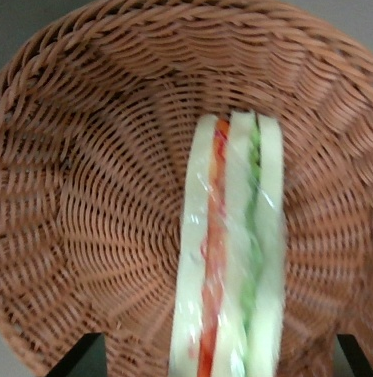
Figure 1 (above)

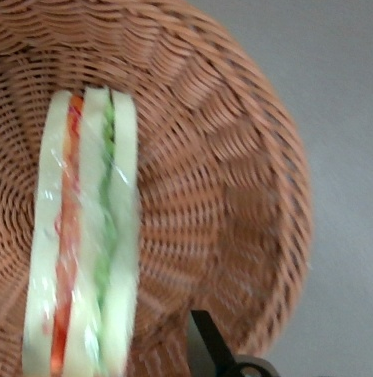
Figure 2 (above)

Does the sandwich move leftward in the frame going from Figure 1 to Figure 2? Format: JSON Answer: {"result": "yes"}
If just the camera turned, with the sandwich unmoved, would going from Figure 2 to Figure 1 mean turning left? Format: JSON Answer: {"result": "yes"}
